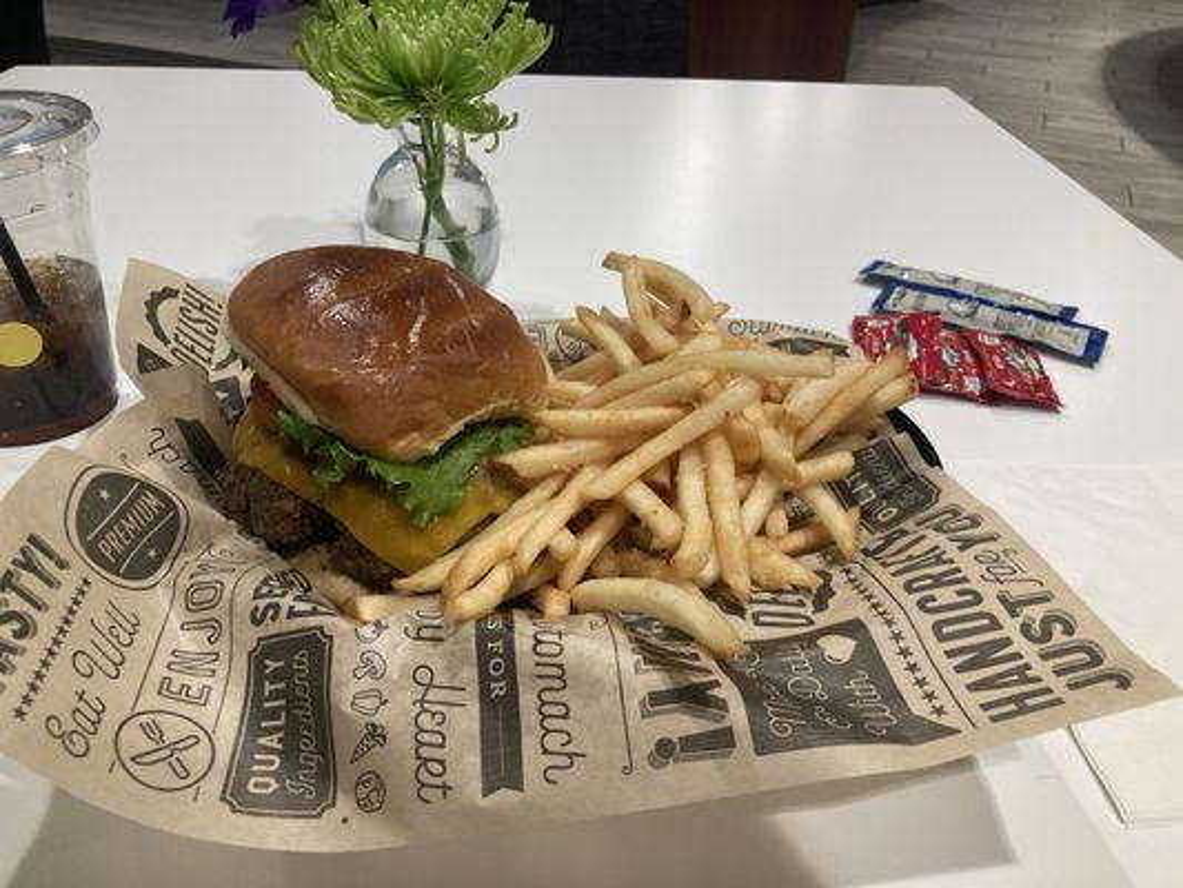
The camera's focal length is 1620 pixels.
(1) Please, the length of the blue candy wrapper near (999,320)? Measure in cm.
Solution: about 10.4cm
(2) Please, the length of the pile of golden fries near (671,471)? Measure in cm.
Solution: about 20.6cm
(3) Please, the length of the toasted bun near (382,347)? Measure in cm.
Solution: about 11.1cm
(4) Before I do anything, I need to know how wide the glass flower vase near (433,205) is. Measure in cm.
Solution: about 6.9cm
